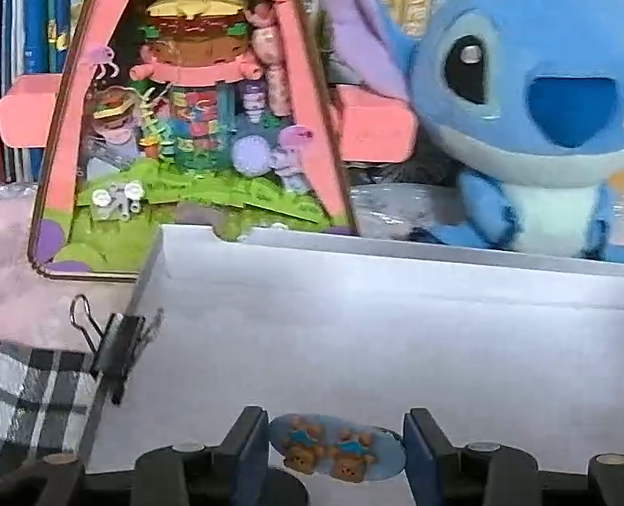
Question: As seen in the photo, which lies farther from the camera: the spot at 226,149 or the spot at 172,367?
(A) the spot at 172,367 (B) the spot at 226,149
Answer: B

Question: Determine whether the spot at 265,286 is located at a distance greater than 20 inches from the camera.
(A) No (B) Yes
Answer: A

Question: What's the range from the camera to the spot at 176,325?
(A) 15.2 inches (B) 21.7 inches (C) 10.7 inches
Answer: C

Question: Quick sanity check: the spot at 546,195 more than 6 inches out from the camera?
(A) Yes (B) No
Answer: A

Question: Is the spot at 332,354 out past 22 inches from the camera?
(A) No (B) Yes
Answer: A

